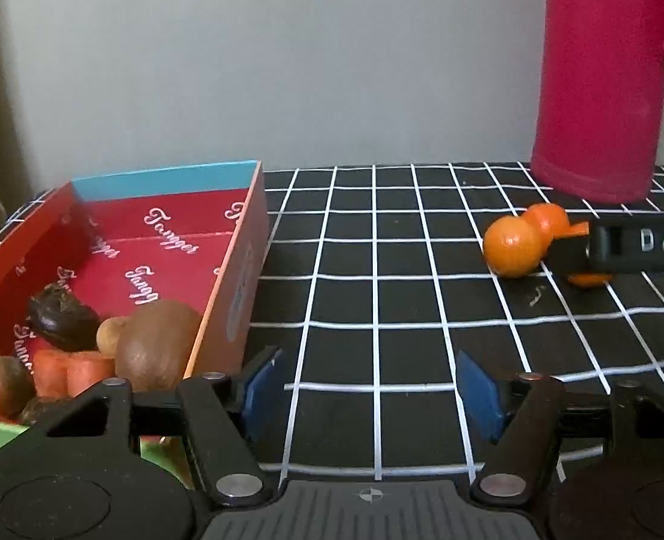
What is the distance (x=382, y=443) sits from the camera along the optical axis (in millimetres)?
187

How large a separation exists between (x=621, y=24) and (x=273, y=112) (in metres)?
0.36

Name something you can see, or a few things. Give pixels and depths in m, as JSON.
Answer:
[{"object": "oranges", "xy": [513, 246], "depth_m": 0.260}, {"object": "brown fruit", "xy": [156, 344], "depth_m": 0.179}, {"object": "red box", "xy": [162, 247], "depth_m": 0.334}, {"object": "dark fruit", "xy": [62, 316], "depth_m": 0.214}, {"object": "tall pink thermos", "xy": [613, 31], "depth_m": 0.280}]

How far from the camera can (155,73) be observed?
1.467 feet

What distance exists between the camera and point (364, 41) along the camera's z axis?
16.48 inches

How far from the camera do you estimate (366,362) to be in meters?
0.23

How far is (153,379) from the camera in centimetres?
17.2

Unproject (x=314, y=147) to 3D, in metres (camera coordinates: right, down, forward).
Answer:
(-0.020, -0.135, 0.485)

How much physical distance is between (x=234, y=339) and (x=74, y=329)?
0.309 ft

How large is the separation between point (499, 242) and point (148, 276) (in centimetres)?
23.8

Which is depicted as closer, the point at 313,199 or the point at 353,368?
the point at 353,368

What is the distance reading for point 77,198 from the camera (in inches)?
12.82

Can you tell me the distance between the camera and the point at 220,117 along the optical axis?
1.549 feet

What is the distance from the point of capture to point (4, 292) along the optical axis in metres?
0.24

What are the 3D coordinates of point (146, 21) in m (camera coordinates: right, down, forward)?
(-0.214, -0.271, 0.414)

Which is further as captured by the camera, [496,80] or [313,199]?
[496,80]

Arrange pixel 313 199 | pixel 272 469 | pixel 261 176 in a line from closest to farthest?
pixel 272 469 < pixel 261 176 < pixel 313 199

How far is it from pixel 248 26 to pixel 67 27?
238 millimetres
